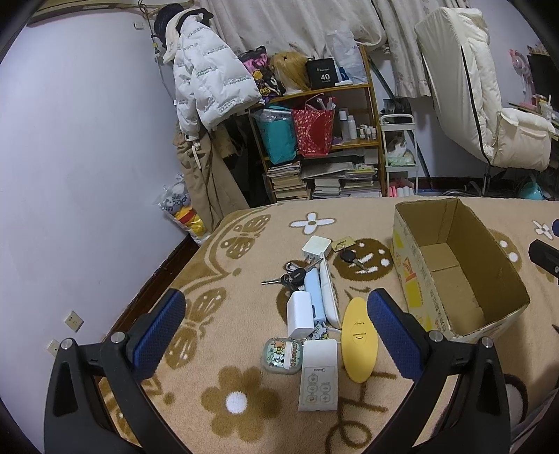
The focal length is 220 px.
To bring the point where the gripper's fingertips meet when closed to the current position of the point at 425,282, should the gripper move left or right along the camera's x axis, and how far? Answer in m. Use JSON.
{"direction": "right", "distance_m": 0.185}

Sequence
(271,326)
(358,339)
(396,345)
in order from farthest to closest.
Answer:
(271,326) > (358,339) > (396,345)

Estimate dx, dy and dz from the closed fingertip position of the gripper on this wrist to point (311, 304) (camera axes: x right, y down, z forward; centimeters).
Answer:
(5.4, 8.0, 18.1)

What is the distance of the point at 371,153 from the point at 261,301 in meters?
1.108

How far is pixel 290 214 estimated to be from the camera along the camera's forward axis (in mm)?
612

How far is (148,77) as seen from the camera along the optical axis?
100.9 centimetres

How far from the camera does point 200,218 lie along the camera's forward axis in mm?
1282

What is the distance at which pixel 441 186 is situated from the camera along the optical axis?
1224 mm

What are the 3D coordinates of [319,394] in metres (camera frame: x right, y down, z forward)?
(0.055, 0.211, 0.210)

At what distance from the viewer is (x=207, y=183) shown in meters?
1.208

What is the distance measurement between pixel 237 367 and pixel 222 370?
0.081 feet

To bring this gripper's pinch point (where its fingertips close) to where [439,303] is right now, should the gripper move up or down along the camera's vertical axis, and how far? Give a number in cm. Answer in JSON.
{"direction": "down", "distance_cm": 4.7}

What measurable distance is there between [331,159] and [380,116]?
0.410 metres

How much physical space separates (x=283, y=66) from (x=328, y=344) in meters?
1.245

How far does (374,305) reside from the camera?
0.322ft

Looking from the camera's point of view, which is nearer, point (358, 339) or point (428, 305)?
point (428, 305)

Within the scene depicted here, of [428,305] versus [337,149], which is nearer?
[428,305]

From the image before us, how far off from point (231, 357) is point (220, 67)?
103.1cm

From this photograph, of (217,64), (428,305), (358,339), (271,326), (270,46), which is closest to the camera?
(428,305)

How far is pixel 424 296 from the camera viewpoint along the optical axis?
215 millimetres

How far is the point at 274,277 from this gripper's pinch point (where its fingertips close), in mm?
300

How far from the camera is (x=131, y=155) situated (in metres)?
1.018

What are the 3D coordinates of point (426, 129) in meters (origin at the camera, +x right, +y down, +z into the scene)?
(1.008, -0.665, 1.070)

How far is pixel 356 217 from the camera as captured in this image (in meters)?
0.522

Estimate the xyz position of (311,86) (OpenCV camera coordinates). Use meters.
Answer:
(0.190, -0.776, 0.982)

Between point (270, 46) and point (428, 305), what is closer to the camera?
point (428, 305)

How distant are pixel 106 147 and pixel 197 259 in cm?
94.7
